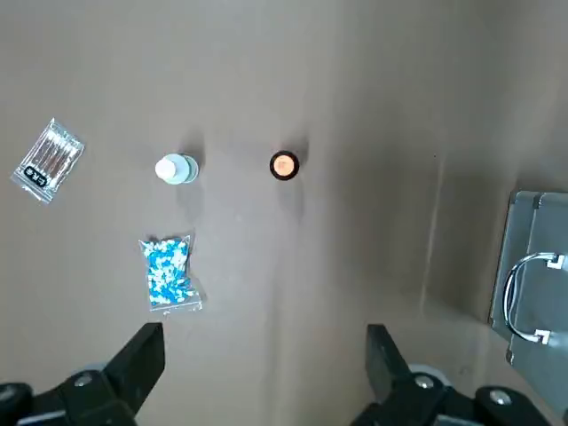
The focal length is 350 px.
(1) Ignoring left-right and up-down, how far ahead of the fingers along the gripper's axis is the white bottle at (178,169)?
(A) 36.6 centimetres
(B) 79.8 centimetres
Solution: A
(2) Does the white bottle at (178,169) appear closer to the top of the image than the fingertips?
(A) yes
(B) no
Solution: A
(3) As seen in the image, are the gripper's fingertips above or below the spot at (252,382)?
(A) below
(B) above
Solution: B
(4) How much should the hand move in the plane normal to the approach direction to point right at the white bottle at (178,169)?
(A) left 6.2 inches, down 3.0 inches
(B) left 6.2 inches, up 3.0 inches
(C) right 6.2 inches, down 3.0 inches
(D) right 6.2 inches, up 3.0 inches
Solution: B
